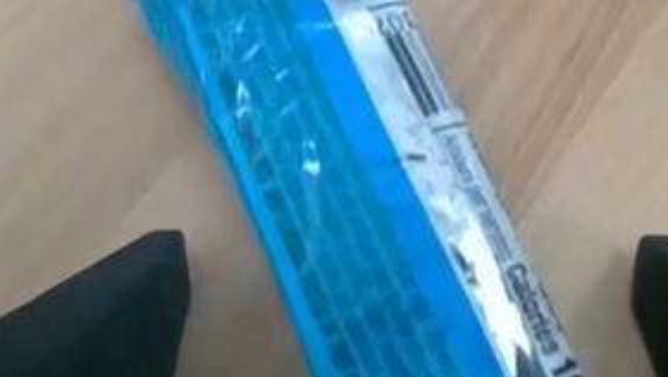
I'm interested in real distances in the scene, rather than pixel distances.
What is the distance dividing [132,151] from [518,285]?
0.183ft

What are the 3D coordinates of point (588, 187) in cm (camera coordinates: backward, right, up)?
(-10.7, 3.5, 0.0)

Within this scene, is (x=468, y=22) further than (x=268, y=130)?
Yes

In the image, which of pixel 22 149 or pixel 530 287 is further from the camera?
pixel 22 149

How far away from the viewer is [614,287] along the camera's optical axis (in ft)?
0.336

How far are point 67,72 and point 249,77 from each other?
0.033 metres

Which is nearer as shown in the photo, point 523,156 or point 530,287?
point 530,287

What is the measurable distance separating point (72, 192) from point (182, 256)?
0.018m

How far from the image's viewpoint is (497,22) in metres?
0.114

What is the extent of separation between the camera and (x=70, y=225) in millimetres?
105

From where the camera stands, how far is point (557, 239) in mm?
104

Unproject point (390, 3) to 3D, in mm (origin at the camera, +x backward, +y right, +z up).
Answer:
(-96, 7, 23)

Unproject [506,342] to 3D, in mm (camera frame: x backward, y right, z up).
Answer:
(-83, 19, -16)

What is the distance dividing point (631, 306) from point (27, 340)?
0.242 ft

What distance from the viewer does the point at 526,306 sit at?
0.086 metres

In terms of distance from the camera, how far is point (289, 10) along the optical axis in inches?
3.73

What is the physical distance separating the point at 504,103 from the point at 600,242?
23mm

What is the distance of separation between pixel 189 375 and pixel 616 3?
0.082 meters

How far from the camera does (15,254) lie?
10.4cm

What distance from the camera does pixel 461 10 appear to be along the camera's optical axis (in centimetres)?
11.5

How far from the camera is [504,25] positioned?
11.4cm
